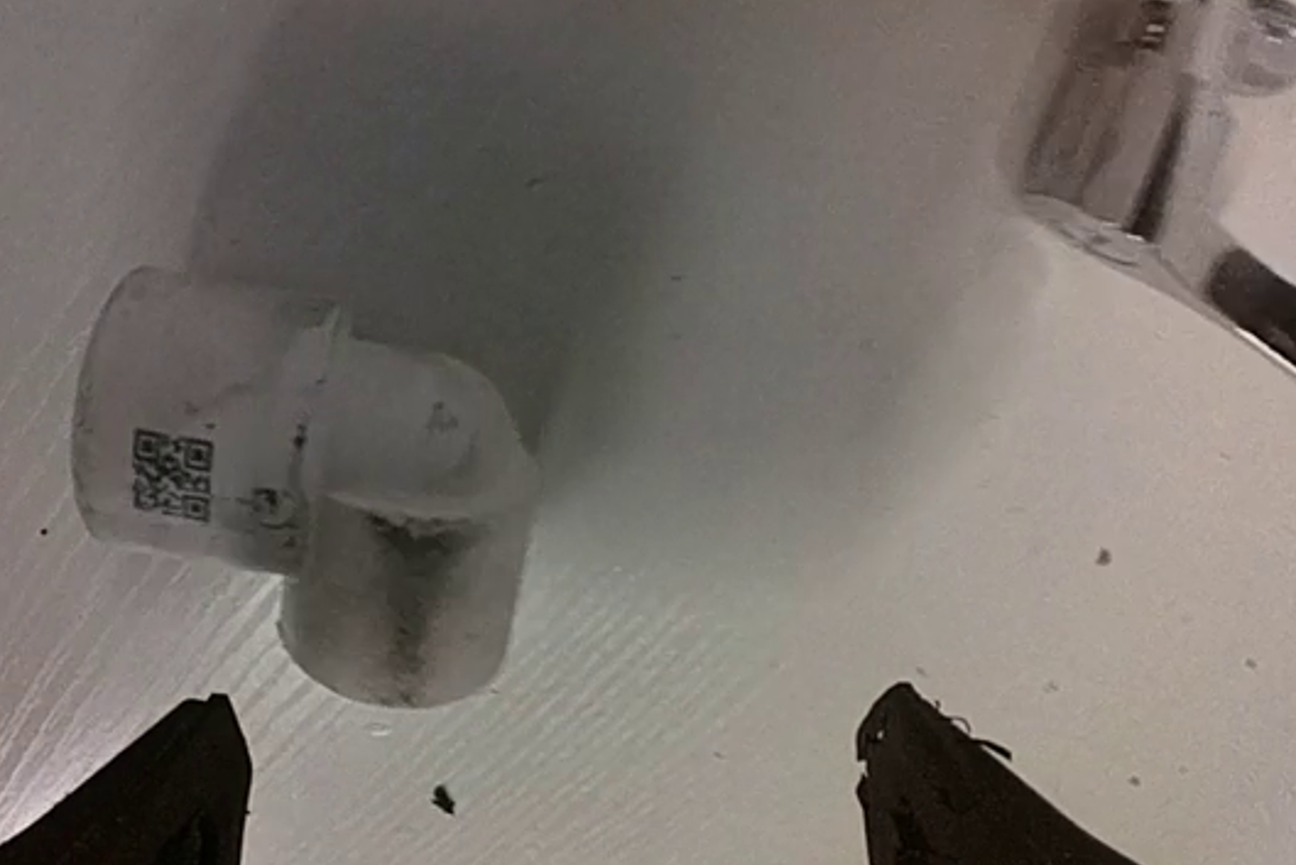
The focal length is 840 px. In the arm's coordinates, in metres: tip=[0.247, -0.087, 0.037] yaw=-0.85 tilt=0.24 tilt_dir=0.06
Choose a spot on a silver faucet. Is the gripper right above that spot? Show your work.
Silver faucet: at (1174, 35)
Going straight down, the gripper lands at: (527, 569)
Error right in the picture ≈ 0.101 m
Error up in the picture ≈ 0.092 m
Picture right, in the arm's axes = (cos(yaw), sin(yaw)) = (cos(-0.85), sin(-0.85)) = (0.660, -0.751)
Picture up, in the arm's axes = (-sin(yaw), cos(yaw)) = (0.751, 0.660)
Move = error right × picture right + error up × picture up = 0.101 × (0.660, -0.751) + 0.092 × (0.751, 0.660) = (0.136, -0.015) m
New position = tip + move = (0.247, -0.087) + (0.136, -0.015) = (0.383, -0.102) m
Distance to move = √(0.136² + (-0.015)²) = 0.137 m
Lined up (within 0.02 m)? 0.137 ≥ 0.02, so no
